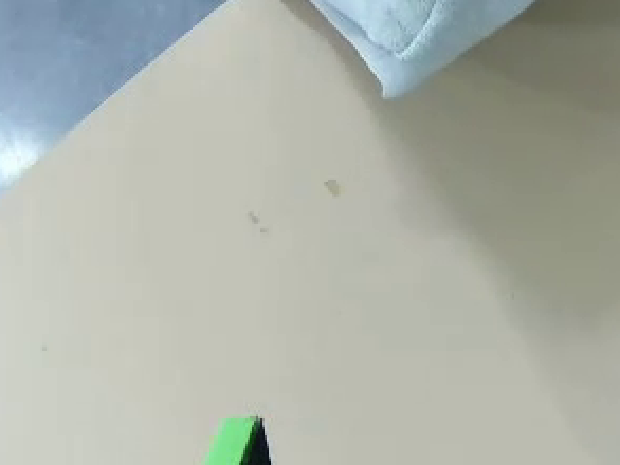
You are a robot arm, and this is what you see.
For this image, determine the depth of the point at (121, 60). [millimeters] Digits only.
1743

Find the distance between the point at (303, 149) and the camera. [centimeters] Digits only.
51.5

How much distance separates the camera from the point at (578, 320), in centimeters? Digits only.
42.2

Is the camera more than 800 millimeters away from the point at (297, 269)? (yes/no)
No

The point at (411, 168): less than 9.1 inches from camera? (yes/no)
No

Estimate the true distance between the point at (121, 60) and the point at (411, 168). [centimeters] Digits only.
140.7

